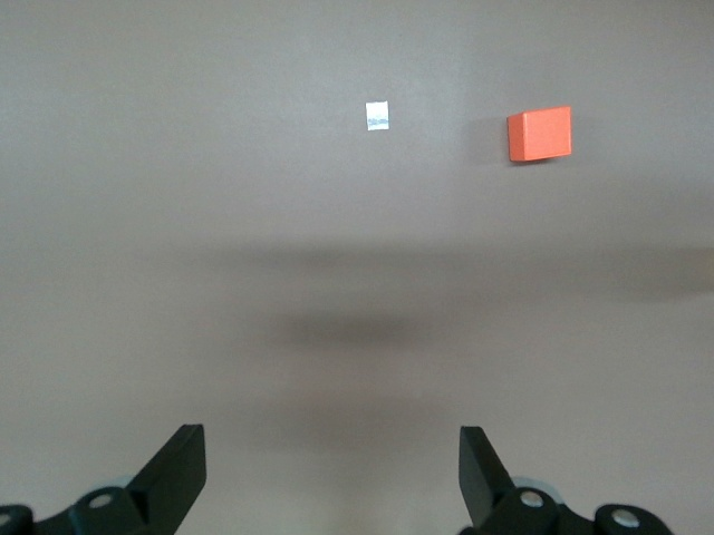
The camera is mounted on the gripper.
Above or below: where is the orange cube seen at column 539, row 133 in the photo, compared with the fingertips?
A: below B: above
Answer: B: above
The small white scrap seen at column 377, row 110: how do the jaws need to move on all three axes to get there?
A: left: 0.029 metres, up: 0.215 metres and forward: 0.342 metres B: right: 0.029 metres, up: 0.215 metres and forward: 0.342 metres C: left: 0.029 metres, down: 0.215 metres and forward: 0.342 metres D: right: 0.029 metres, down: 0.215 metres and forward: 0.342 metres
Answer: B: right: 0.029 metres, up: 0.215 metres and forward: 0.342 metres
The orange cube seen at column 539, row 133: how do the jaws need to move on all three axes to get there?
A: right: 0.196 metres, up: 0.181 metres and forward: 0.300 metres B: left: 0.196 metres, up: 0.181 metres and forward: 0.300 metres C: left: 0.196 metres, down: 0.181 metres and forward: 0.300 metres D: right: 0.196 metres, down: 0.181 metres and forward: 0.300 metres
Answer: A: right: 0.196 metres, up: 0.181 metres and forward: 0.300 metres
